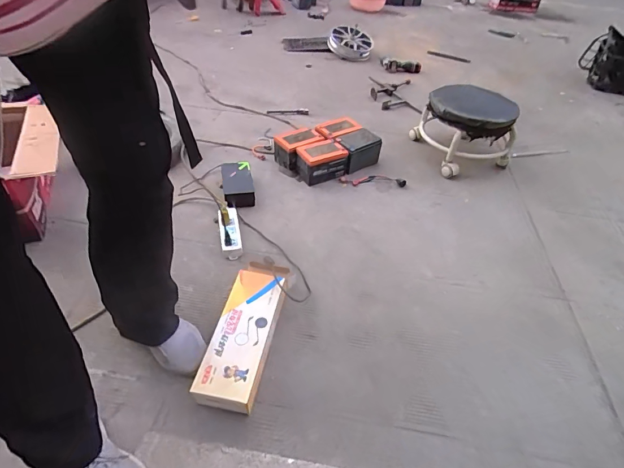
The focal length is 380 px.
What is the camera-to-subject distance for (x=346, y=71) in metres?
1.951

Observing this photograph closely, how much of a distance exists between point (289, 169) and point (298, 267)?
0.433 m

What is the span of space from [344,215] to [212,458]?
70.9 cm

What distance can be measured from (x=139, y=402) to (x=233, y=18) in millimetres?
2317

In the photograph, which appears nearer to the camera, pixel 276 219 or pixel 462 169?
pixel 276 219

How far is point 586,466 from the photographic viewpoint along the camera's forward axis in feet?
2.303

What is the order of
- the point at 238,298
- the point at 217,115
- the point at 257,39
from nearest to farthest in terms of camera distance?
1. the point at 238,298
2. the point at 217,115
3. the point at 257,39

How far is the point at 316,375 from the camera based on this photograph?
813 mm

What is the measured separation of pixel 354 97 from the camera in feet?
6.036

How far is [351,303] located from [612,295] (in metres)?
0.654

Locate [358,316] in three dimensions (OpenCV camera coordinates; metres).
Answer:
(0.113, 0.203, 0.933)

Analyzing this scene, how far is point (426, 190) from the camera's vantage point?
51.18 inches

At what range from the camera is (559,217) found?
1.198m

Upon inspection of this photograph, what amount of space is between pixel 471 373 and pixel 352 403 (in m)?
0.277

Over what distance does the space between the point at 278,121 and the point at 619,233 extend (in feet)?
3.993

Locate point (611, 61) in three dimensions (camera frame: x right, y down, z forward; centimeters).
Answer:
(128.4, -73.9, 162.6)

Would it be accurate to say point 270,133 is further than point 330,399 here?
Yes

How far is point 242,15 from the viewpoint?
236.0 cm

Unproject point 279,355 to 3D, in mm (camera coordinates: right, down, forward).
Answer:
(-71, 267, 831)

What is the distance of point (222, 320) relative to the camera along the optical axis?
81.1 cm

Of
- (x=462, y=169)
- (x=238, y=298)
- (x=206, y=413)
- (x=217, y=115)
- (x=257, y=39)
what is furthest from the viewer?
(x=257, y=39)

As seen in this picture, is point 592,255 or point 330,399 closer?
point 330,399

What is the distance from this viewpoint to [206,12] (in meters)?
2.296
